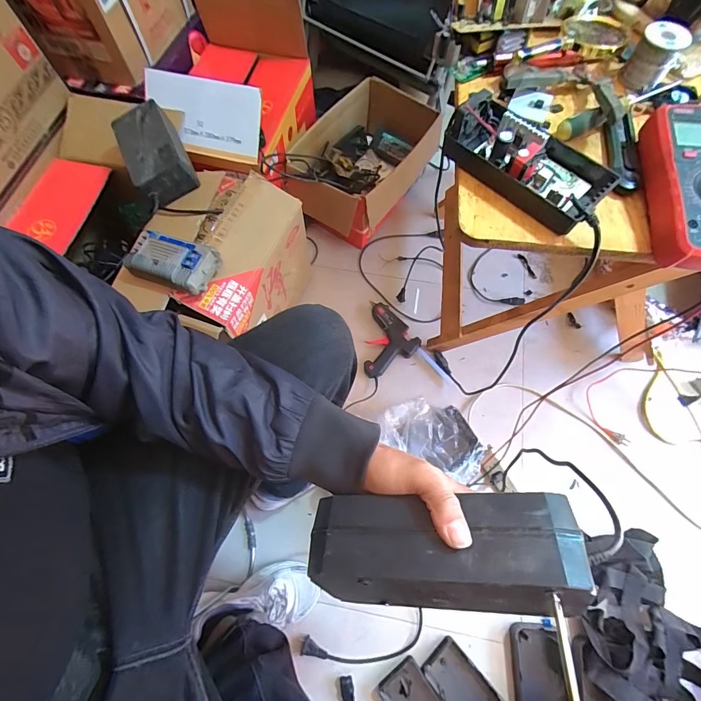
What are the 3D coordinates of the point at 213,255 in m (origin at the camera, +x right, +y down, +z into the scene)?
(-0.240, -0.166, 0.634)

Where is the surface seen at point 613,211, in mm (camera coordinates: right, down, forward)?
(298, -157, 411)

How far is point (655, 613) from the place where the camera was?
2.270 ft

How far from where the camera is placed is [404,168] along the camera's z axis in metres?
0.931

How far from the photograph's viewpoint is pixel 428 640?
2.304ft

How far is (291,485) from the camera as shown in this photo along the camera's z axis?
664mm

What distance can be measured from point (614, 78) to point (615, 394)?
66.0cm

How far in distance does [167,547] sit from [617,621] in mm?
838

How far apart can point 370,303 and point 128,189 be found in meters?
0.616

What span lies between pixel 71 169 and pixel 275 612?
981mm

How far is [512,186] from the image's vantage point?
15.79 inches

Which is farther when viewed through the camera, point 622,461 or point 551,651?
point 622,461

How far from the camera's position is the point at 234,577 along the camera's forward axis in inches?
29.38

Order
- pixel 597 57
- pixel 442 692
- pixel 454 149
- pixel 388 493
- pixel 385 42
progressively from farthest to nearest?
pixel 385 42 → pixel 442 692 → pixel 597 57 → pixel 454 149 → pixel 388 493

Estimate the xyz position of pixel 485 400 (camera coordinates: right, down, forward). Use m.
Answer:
(0.328, 0.122, 0.880)

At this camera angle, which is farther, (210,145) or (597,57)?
(210,145)

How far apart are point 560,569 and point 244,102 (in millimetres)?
882

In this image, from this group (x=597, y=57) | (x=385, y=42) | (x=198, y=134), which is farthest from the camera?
(x=385, y=42)

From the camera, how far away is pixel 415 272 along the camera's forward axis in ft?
3.320

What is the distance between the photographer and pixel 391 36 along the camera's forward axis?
35.17 inches

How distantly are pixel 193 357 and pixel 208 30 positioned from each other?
970 mm

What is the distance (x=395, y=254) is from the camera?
3.380 feet
